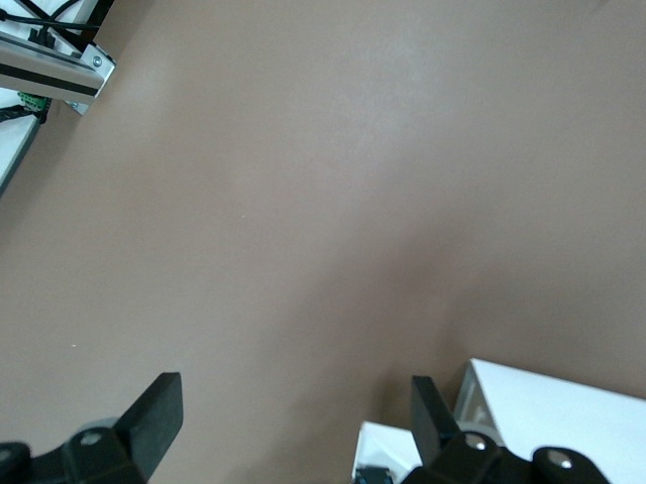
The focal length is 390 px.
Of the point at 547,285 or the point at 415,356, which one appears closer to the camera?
the point at 547,285

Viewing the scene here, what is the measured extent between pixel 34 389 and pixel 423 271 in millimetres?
600

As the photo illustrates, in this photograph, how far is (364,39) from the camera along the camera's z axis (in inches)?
16.77

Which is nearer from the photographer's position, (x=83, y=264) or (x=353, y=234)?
(x=353, y=234)

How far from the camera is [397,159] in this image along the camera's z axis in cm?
44.8

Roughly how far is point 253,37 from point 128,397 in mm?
519

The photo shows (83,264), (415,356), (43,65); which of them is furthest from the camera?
(83,264)

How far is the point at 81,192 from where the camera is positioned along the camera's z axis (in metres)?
0.509

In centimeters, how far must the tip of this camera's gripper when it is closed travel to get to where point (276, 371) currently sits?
38.2

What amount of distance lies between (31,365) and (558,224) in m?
0.744

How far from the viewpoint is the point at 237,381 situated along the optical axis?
0.536 metres

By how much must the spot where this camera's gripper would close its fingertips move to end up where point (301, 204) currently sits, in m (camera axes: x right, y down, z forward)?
(-0.019, -0.107, 0.309)

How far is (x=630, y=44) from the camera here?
394mm

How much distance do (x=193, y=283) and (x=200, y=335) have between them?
73 millimetres

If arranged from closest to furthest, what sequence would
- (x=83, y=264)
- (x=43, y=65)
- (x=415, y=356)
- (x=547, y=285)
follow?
(x=43, y=65), (x=547, y=285), (x=415, y=356), (x=83, y=264)

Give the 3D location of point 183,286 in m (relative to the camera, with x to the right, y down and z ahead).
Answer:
(-0.189, 0.058, 0.517)

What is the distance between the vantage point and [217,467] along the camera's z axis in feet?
1.868

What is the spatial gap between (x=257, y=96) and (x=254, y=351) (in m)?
0.324

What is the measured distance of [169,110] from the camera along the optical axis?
0.471 meters

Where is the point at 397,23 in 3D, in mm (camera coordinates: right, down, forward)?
(77, -238, 418)

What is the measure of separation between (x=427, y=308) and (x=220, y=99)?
0.353m

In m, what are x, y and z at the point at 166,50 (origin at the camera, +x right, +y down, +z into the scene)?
(-0.188, -0.228, 0.457)

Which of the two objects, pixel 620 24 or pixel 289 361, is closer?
pixel 620 24

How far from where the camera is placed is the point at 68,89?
0.432 m

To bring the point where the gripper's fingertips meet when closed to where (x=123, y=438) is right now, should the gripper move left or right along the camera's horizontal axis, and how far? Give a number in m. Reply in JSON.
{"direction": "left", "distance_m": 0.048}

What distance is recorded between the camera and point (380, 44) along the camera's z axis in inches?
16.73

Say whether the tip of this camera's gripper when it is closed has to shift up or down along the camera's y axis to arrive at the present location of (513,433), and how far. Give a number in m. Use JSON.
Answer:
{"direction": "down", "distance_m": 0.105}
